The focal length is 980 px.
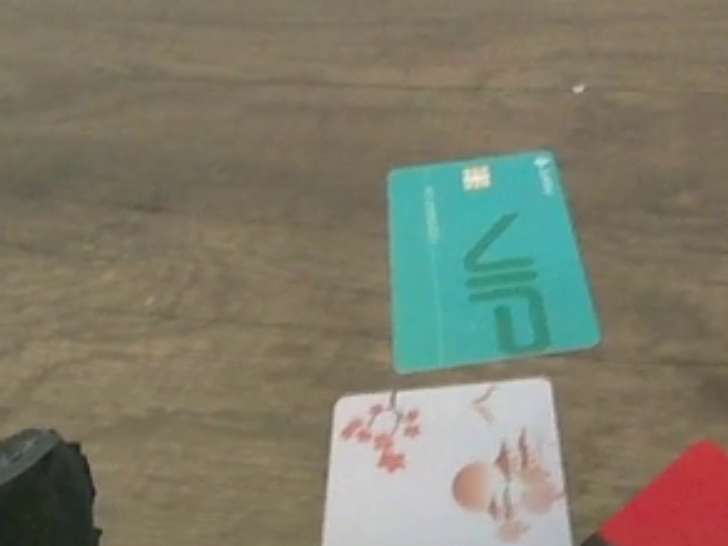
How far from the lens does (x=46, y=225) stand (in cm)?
32.7

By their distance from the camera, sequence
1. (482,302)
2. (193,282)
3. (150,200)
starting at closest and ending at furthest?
(482,302) → (193,282) → (150,200)

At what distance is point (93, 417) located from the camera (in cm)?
26.6

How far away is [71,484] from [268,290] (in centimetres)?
18.7

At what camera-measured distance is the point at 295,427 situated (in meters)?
0.251

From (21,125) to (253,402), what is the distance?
0.173 meters

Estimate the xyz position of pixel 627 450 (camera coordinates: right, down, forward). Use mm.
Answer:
(62, 42, 229)

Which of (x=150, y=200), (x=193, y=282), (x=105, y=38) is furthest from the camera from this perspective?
(x=105, y=38)

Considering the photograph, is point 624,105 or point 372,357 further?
point 624,105

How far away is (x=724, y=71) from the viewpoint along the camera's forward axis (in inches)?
13.20

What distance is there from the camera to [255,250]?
0.303 meters

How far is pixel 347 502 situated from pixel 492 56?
7.68 inches

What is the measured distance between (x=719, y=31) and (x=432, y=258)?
162mm

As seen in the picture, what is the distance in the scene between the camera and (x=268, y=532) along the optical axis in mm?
232

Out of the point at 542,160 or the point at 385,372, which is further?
the point at 542,160

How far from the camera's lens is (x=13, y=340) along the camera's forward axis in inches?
11.44

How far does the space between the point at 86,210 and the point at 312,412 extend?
0.121m

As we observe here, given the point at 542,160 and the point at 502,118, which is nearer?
the point at 542,160

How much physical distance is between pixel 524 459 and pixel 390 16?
0.740ft

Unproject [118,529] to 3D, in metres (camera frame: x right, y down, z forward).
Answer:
(-0.054, 0.057, 0.239)

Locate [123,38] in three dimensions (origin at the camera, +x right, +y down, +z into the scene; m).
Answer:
(-0.098, -0.097, 0.413)

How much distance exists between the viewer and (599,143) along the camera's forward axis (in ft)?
1.035

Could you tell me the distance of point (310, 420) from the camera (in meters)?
0.252
